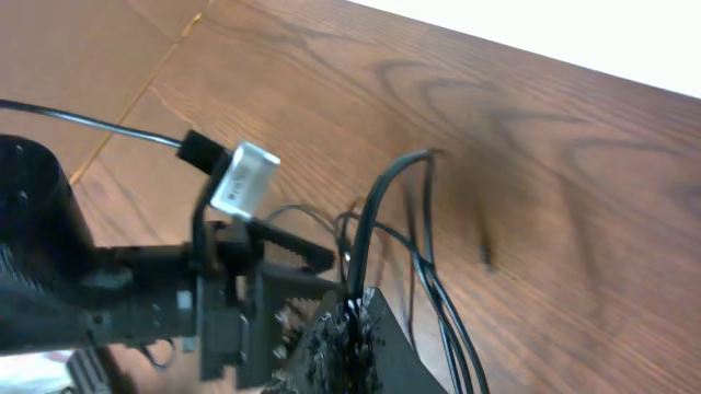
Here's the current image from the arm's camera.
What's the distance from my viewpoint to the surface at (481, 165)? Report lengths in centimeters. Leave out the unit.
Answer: 44.2
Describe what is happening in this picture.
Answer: A dark robotic gripper reaches in from the left beside a silver connector on a black cable. More black cables loop across the middle and lower part of the view. Behind them is a brown wood-grain surface, with a bright white area at the top right.
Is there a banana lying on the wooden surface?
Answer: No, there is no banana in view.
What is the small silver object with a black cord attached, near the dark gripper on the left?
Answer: A cable connector or plug.
